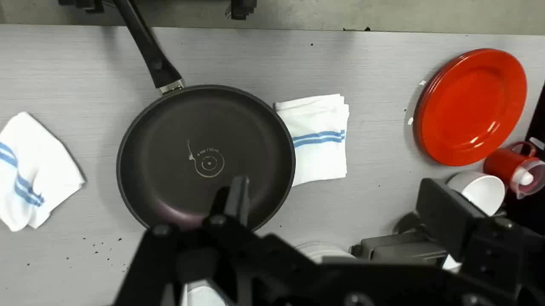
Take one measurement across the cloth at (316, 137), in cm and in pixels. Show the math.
True size ≈ 16.7 cm
Edge pixels: (310, 97), (324, 179)
Apparent size = sqrt((324 - 310)^2 + (179 - 97)^2) = 83 px
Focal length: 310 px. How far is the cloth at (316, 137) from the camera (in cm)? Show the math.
Distance = focal length * true size / apparent size = 310 * 16.7 / 83 = 62.4 cm
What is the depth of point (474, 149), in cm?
69.6
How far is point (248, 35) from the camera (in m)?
0.53
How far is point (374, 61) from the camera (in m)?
0.60
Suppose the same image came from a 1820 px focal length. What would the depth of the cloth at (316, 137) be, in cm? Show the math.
Distance = focal length * true size / apparent size = 1820 * 16.7 / 83 = 366.2 cm
